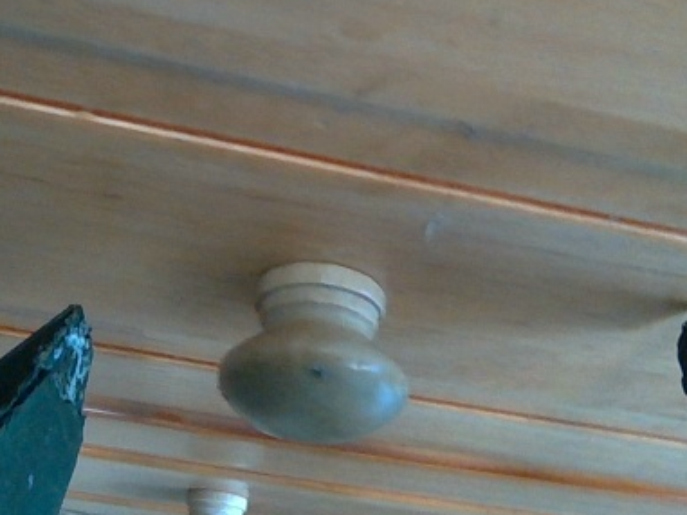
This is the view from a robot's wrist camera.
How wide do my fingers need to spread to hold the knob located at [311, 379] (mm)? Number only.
19

